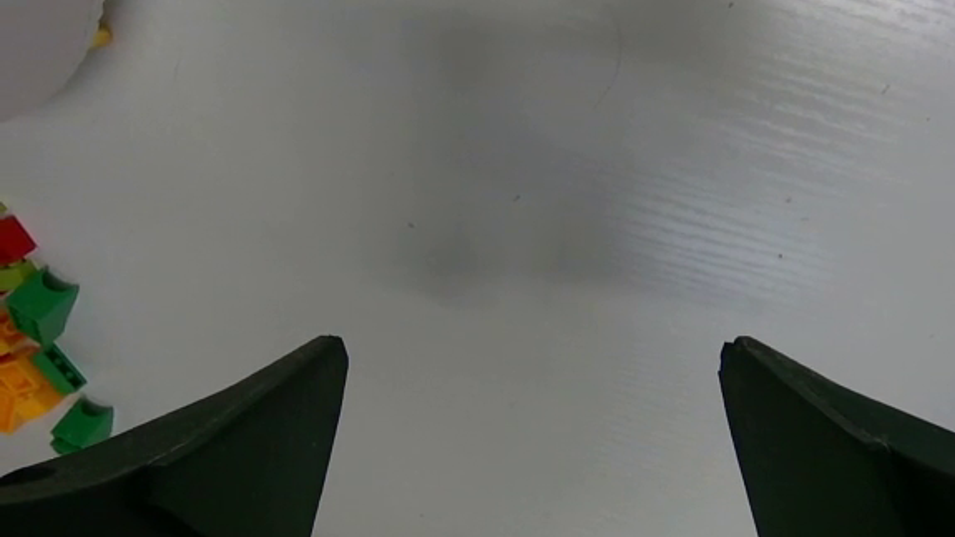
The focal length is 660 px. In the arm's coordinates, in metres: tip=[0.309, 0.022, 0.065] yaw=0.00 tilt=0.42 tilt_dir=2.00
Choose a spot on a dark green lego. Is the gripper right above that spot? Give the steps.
Dark green lego: at (42, 303)
Spot straight below the gripper: (576, 207)
Offset right in the picture: about -0.221 m
Offset up in the picture: about -0.055 m
Picture right, in the arm's axes = (cos(yaw), sin(yaw)) = (cos(0.00), sin(0.00)) = (1.000, 0.000)
Picture up, in the arm's axes = (-sin(yaw), cos(yaw)) = (0.000, 1.000)
Move = offset right * picture right + offset up * picture up = -0.221 * (1.000, 0.000) + (-0.055) * (0.000, 1.000) = (-0.221, -0.055) m
New position = tip + move = (0.309, 0.022) + (-0.221, -0.055) = (0.088, -0.033) m
Distance to move = sqrt((-0.221)^2 + (-0.055)^2) = 0.228 m
Lined up (within 0.02 m)? 0.228 >= 0.02, so no
